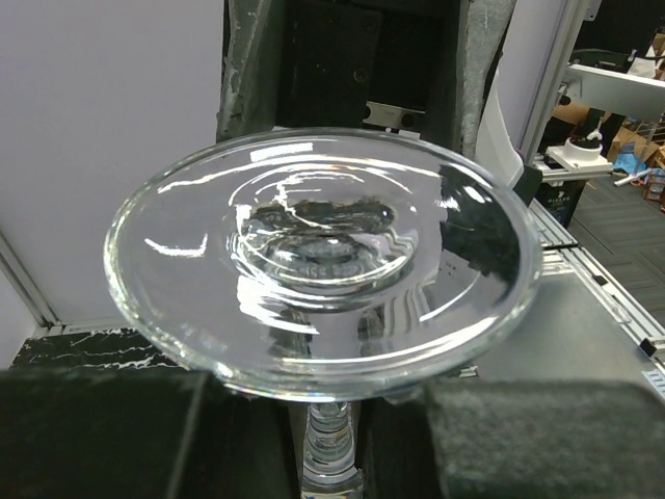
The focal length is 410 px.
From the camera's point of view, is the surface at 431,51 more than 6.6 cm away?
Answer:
Yes
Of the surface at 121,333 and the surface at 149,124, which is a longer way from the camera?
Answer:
The surface at 121,333
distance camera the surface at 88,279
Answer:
85.6 cm
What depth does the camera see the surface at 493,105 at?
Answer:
35.0 cm
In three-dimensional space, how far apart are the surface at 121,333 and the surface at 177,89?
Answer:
51.4 cm
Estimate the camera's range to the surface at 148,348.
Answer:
81.8 cm
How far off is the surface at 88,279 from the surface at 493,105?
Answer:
85.2 cm
